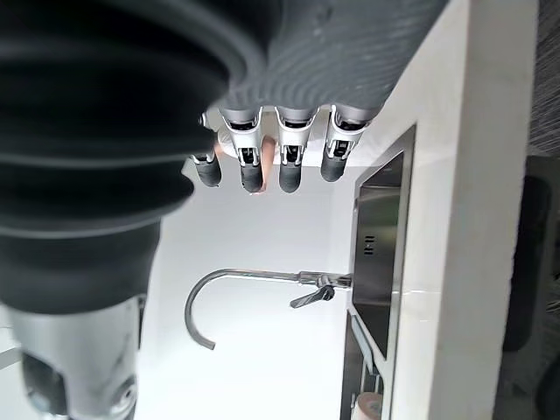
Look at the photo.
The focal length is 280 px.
- Please report the distance between the lens and the spot at (422, 284). A rough figure will do.
- 10 centimeters.
- Which of these two is further from the camera: the spot at (40, 384), the spot at (451, 171)?
- The spot at (451, 171).
- Distance of the spot at (158, 200) from camera < 10 centimeters?
- Yes.
- Camera-to-spot at (417, 400) range? A rough figure will do.
- 10 centimeters.
- Give me the depth of the spot at (24, 114). A rough figure will do.
- 4 centimeters.
- How far back from the lens is the spot at (113, 276)? A rough figure will do.
- 6 centimeters.
